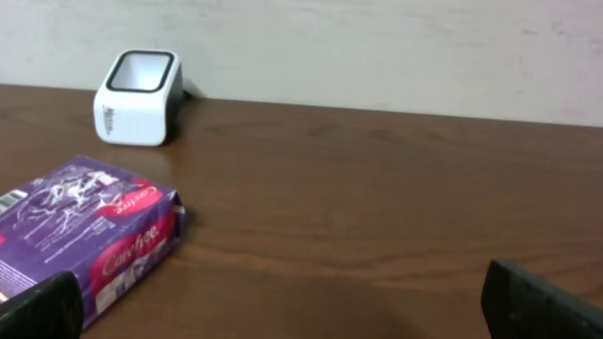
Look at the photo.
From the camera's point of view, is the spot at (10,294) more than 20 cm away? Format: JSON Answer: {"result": true}
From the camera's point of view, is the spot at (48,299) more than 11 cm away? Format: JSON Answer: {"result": false}
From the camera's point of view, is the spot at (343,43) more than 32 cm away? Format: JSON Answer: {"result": true}
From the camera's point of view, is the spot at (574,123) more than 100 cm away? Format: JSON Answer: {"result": false}
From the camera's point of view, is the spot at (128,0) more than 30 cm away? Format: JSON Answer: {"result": true}
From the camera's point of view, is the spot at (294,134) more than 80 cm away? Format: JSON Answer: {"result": false}
